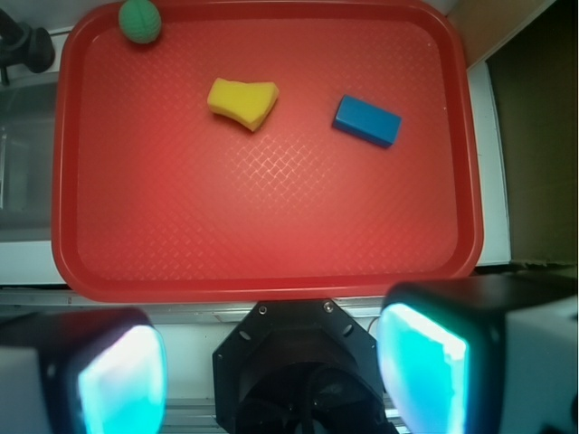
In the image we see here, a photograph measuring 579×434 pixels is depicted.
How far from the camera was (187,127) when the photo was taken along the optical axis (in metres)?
0.30

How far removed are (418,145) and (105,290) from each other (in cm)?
34.3

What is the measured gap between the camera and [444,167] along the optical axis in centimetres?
30.4

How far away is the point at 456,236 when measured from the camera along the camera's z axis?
300 millimetres

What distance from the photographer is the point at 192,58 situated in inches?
11.87

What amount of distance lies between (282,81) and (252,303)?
225 mm

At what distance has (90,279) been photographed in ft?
0.92

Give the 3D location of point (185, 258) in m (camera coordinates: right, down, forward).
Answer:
(-0.086, 0.036, 0.289)

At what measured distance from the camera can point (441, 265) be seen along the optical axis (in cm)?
29.7

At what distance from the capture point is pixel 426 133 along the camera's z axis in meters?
0.31

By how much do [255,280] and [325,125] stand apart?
171 millimetres

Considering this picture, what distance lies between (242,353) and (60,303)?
19.5 cm

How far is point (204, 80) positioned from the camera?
300 mm

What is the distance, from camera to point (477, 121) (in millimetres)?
314

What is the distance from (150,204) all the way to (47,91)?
0.18 meters

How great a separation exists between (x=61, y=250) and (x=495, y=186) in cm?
44.9

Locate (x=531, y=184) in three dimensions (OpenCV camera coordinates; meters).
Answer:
(0.257, -0.037, 0.278)

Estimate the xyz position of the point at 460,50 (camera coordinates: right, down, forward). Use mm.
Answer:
(200, -186, 303)
